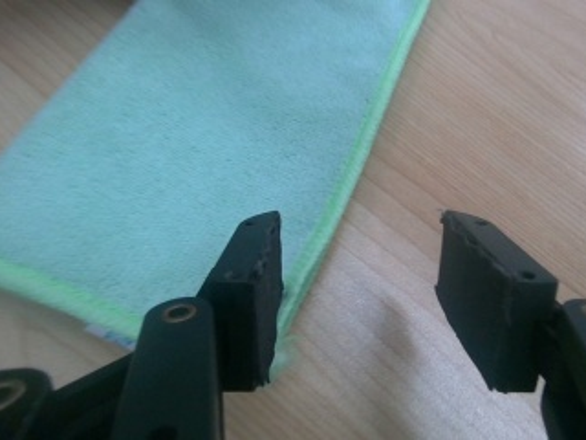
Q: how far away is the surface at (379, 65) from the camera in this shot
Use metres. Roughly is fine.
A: I'd say 0.19 metres.
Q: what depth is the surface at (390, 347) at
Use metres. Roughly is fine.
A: The camera is 0.13 metres from the surface at (390, 347).
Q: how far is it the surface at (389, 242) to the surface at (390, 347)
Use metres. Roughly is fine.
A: Close to 0.04 metres.
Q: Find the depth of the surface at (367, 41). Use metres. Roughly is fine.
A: The camera is 0.19 metres from the surface at (367, 41).
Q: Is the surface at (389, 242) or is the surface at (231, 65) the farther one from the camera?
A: the surface at (231, 65)
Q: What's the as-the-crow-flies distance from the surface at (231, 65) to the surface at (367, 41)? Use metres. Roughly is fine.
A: They're about 0.07 metres apart.
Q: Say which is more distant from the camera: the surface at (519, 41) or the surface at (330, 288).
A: The surface at (519, 41), it's more distant.
